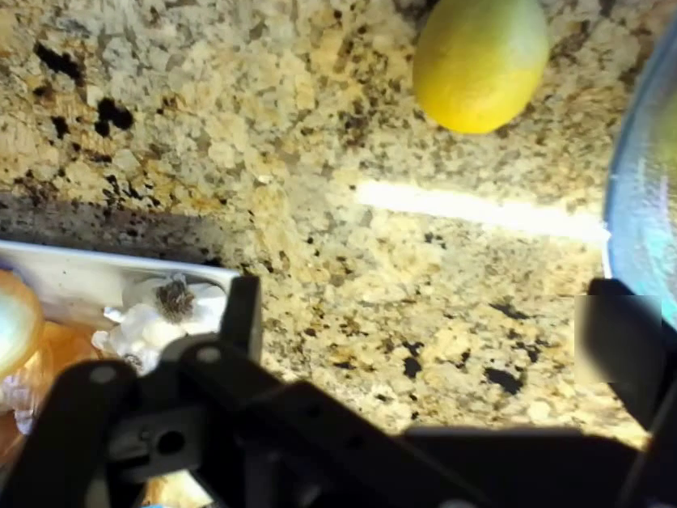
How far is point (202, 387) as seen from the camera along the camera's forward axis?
10.6cm

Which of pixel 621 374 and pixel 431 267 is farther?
pixel 431 267

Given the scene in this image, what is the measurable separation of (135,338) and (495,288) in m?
0.244

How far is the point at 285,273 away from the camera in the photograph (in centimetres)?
40.4

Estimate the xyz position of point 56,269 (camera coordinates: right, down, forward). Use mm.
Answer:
(-202, 11, 416)

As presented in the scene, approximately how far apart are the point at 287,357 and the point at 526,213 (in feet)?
0.680

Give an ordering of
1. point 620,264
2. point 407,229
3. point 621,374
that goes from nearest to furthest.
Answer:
1. point 621,374
2. point 620,264
3. point 407,229

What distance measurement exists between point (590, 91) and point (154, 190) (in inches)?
10.22

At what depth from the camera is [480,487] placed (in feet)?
0.282

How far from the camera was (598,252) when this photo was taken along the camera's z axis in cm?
35.8

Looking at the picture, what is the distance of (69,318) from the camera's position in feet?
1.465

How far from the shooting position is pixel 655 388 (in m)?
0.132

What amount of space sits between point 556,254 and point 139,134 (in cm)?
26.3

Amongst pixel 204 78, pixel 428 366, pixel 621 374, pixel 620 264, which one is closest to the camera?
pixel 621 374

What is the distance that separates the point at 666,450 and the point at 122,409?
3.28 inches

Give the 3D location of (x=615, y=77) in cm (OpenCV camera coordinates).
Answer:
(13.6, -8.7, 29.8)

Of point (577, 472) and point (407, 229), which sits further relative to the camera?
point (407, 229)

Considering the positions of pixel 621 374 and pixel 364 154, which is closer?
pixel 621 374

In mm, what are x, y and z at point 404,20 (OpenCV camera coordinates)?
(32, -116, 296)

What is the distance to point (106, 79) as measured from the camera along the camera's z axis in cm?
33.8

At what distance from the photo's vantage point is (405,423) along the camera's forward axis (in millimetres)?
474

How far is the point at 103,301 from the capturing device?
430 millimetres

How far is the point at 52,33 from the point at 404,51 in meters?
0.196
